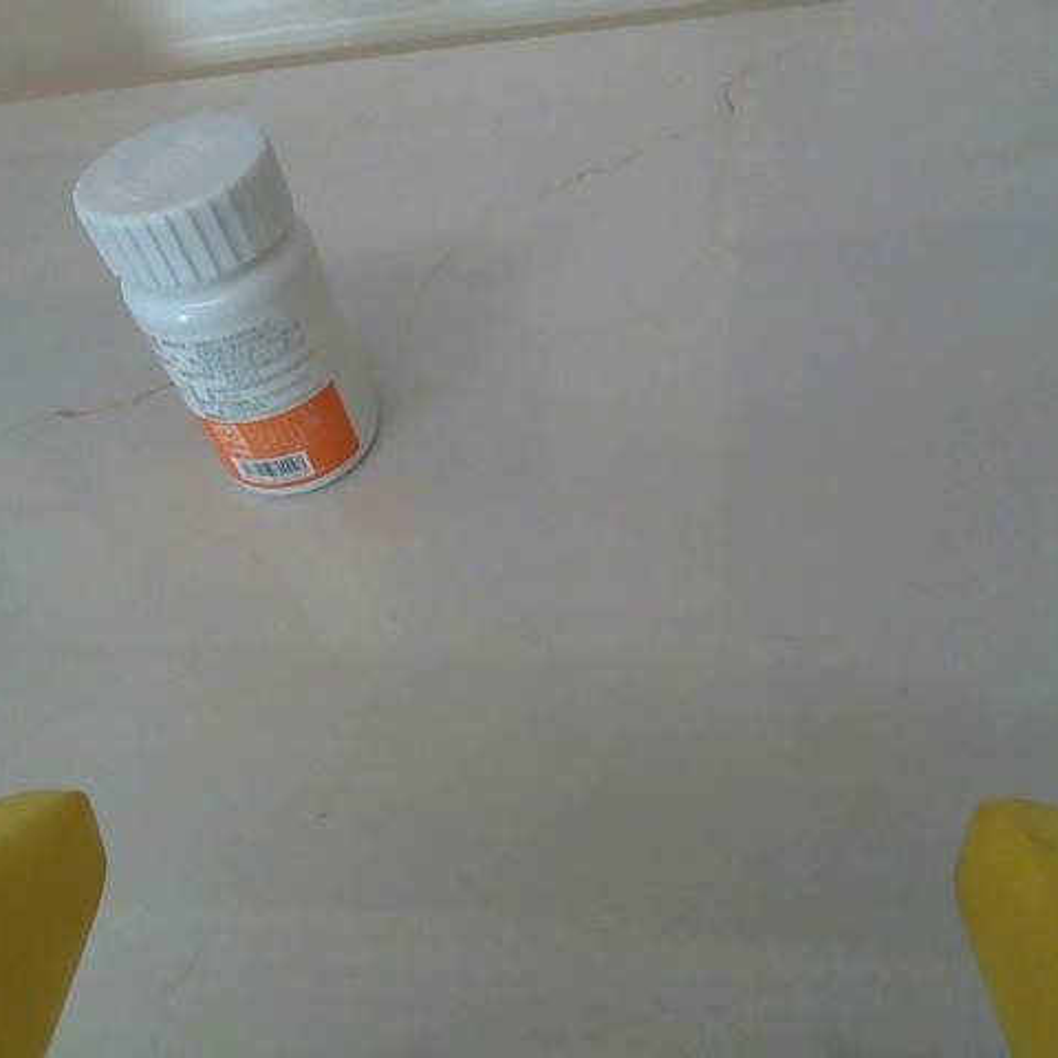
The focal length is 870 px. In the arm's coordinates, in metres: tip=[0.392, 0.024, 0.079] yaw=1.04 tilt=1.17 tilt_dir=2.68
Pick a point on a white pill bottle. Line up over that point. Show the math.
White pill bottle: at (184, 208)
Where the gripper would land: (581, 981)
Gap right in the picture ≈ -0.065 m
Gap up in the picture ≈ 0.116 m
Picture right, in the arm's axes = (cos(yaw), sin(yaw)) = (cos(1.04), sin(1.04)) = (0.506, 0.862)
Picture up, in the arm's axes = (-sin(yaw), cos(yaw)) = (-0.862, 0.506)
Move = gap right × picture right + gap up × picture up = -0.065 × (0.506, 0.862) + 0.116 × (-0.862, 0.506) = (-0.133, 0.003) m
Target = tip + move = (0.392, 0.024) + (-0.133, 0.003) = (0.259, 0.027) m
Distance to move = √((-0.133)² + 0.003²) = 0.133 m
Lined up already (within 0.02 m)? 0.133 ≥ 0.02, so no
